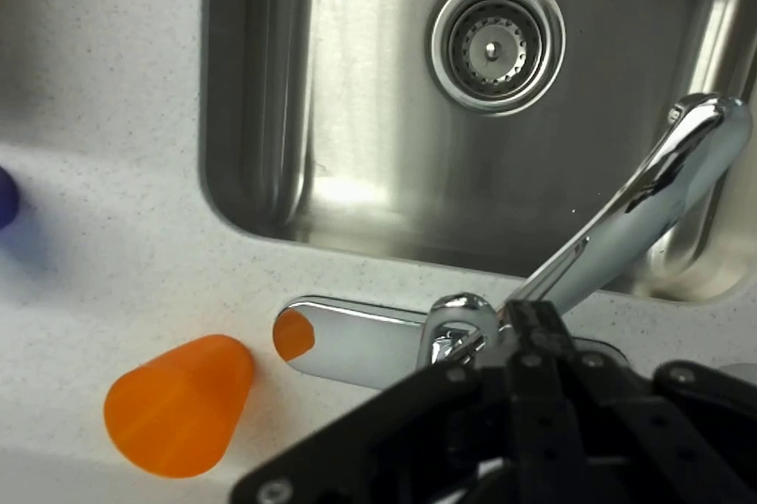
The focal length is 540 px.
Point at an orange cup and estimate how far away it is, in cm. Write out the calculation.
Pixel: (173, 405)
Endpoints: (160, 355), (215, 464)
Size in the image = sqrt((215 - 160)**2 + (464 - 355)**2) = 122 px
Actual size ~ 7.7 cm
Depth = focal length * actual size / size in the image = 540 * 7.7 / 122 = 34.1 cm
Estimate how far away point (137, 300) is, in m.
0.40
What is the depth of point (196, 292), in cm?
39.2
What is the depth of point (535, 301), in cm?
16.5
